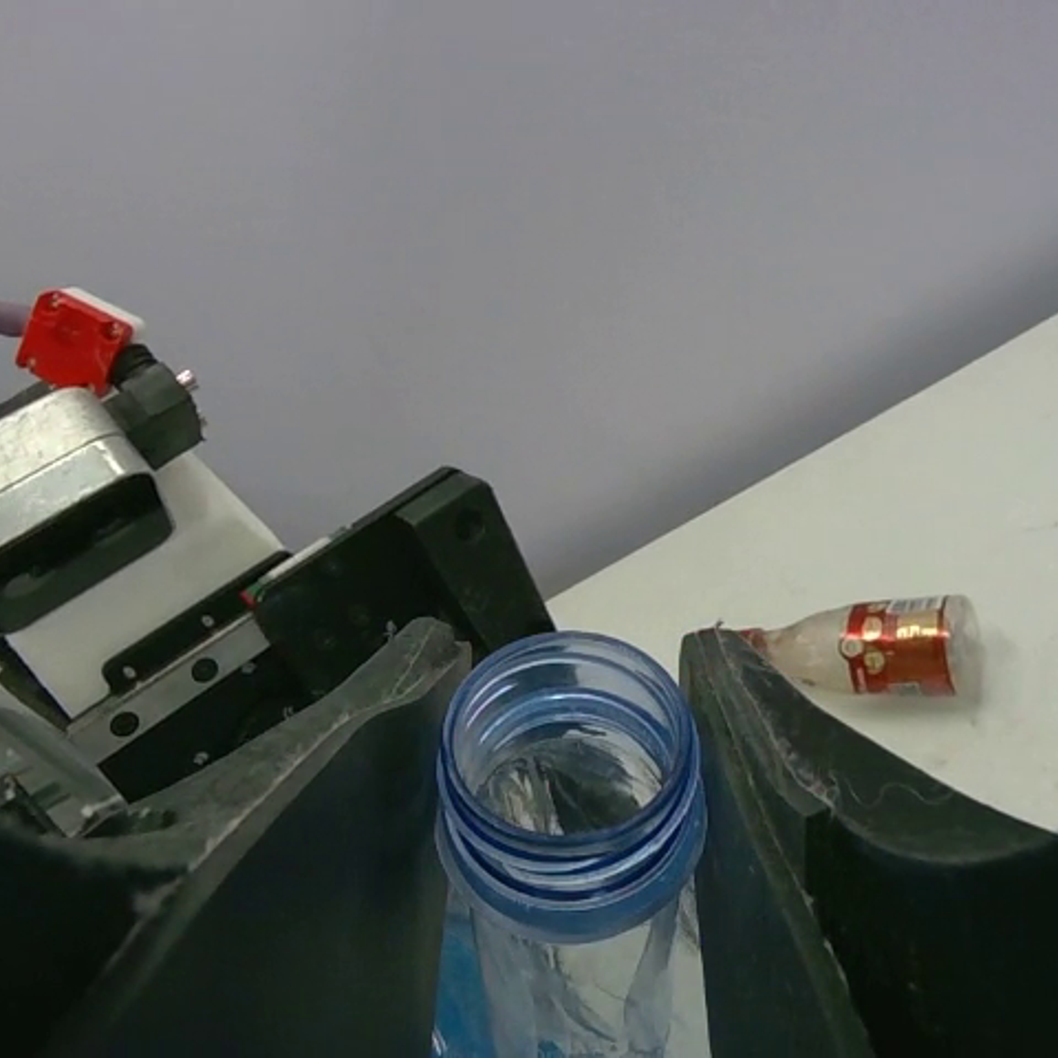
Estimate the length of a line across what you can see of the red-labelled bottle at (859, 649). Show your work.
Physical size ≈ 5.2 cm
Edges: (859, 602), (859, 693)
Size in the image = 693 - 602 = 91 px
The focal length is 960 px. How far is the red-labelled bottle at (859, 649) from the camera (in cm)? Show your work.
Distance from the camera = focal length * physical size / size in the image = 960 * 5.2 / 91 = 54.9 cm
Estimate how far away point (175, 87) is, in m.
0.568
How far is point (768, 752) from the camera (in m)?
0.092
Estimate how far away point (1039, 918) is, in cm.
4.0
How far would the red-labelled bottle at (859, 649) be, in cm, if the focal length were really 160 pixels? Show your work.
Distance from the camera = focal length * physical size / size in the image = 160 * 5.2 / 91 = 9.1 cm
